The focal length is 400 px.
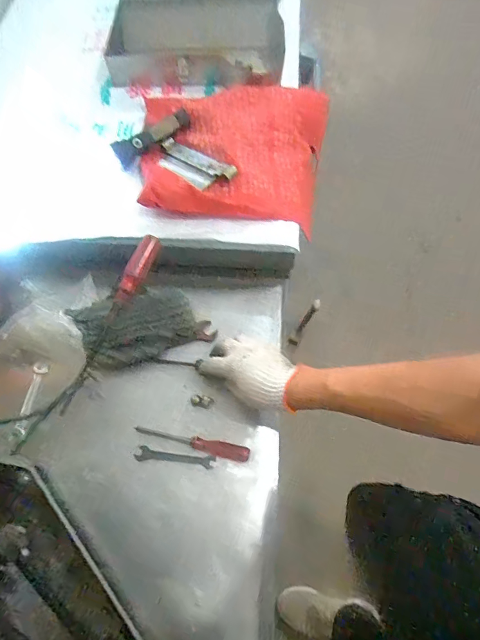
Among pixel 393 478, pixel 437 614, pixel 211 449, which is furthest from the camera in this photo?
pixel 393 478

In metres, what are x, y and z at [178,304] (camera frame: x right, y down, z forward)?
(-0.100, -0.025, 0.651)

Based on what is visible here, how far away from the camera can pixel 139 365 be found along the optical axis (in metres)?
0.63

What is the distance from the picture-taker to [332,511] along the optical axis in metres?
0.86

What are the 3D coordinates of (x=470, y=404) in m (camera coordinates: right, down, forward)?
(0.217, 0.080, 0.376)

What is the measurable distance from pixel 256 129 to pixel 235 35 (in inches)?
12.18

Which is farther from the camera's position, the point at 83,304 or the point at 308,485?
the point at 308,485

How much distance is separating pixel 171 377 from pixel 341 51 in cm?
84.9

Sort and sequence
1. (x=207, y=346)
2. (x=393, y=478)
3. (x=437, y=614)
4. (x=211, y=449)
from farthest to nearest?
1. (x=393, y=478)
2. (x=207, y=346)
3. (x=211, y=449)
4. (x=437, y=614)

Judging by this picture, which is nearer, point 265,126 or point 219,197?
point 219,197

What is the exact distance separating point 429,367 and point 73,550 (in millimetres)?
465

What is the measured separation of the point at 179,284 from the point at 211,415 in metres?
0.22

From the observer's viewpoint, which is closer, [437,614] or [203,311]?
[437,614]

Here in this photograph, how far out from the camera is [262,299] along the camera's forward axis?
2.271 ft

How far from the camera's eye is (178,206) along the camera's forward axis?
2.142 feet

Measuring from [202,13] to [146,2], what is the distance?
0.12 metres

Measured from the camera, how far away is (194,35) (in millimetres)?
881

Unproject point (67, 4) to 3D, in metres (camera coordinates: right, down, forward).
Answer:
(-0.486, -0.892, 1.126)

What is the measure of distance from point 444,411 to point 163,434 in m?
0.38

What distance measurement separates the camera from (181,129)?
0.74 metres

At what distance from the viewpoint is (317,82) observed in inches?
38.35

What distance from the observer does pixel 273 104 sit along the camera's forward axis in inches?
29.15

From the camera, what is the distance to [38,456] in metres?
0.57
